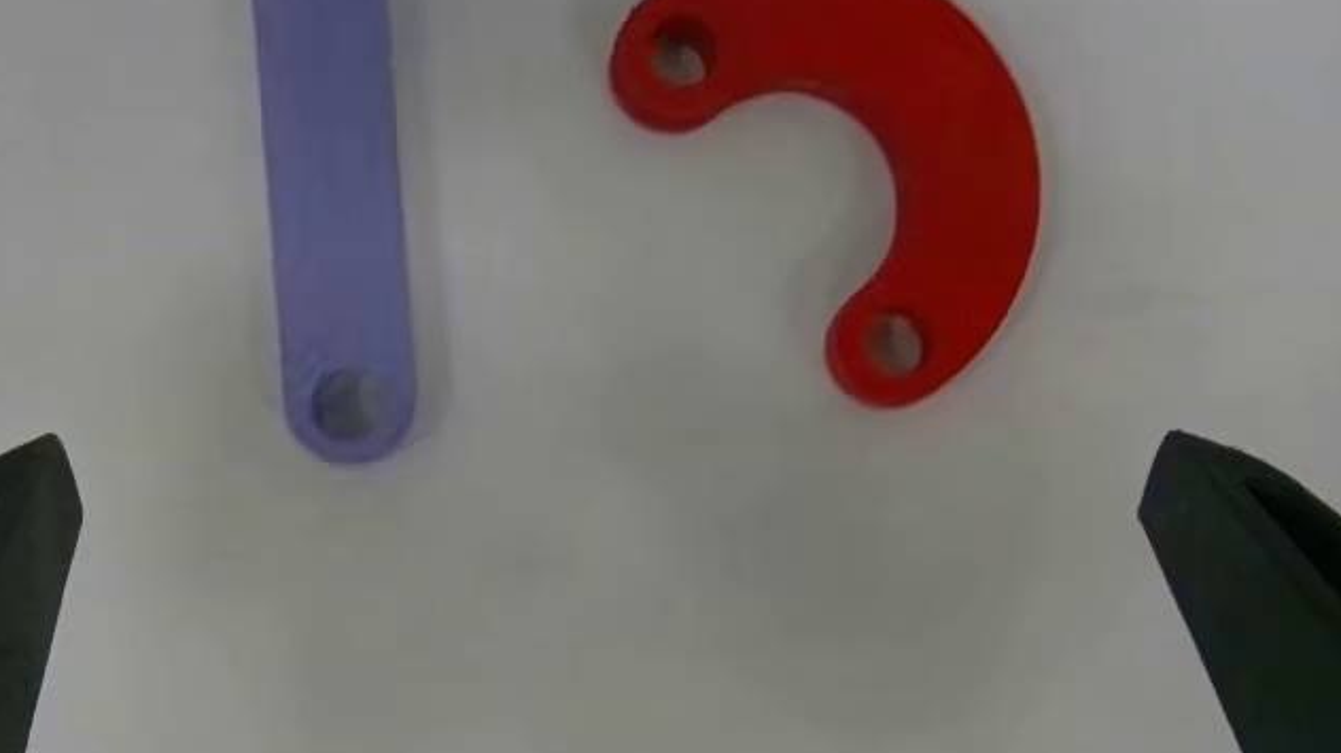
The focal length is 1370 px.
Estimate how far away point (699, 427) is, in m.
0.199
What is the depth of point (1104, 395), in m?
0.198
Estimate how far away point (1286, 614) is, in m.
0.099
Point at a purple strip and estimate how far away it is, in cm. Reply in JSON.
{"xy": [332, 145], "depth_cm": 19.0}
